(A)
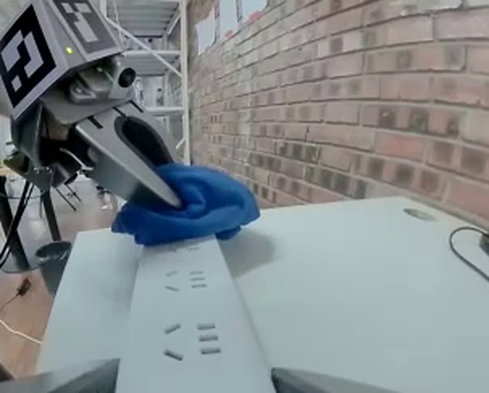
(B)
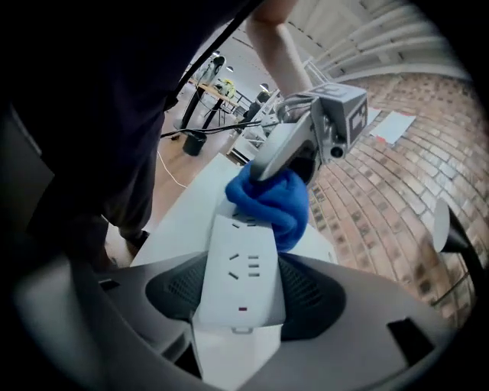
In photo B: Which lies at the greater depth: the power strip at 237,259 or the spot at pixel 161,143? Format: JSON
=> {"answer": "spot at pixel 161,143"}
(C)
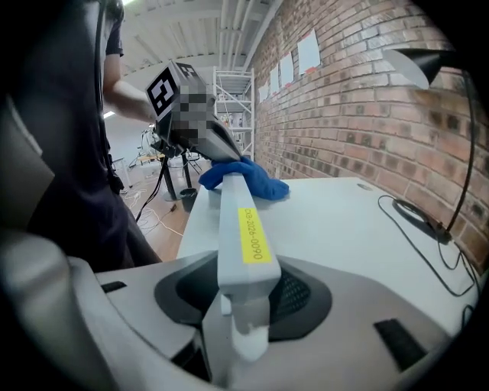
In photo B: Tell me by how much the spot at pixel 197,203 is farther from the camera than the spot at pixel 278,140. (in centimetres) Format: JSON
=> {"answer_cm": 4}
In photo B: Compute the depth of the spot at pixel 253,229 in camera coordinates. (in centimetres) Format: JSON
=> {"answer_cm": 10}
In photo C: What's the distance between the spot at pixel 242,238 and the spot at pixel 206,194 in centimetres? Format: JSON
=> {"answer_cm": 18}
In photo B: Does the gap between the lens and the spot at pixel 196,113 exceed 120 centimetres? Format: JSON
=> {"answer": true}
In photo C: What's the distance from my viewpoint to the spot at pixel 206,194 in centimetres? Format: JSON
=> {"answer_cm": 25}
